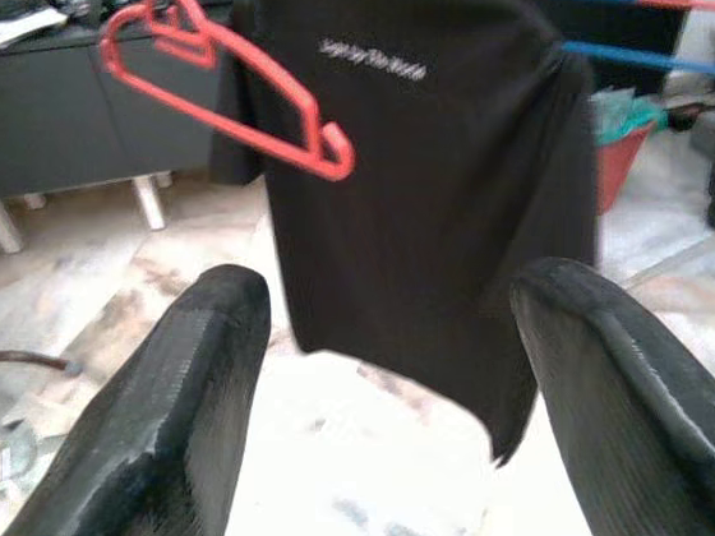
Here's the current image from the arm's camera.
camera to the point at <692, 281> distance pls
I need it in cm. Number only. Answer: 118.6
What's the straight distance from the point at <162, 264> over to the point at <707, 341>? I need it in cm. Number only. Answer: 125.1
What is the distance between the camera and the point at <391, 508>? I need it in cm. Number only. Answer: 83.1
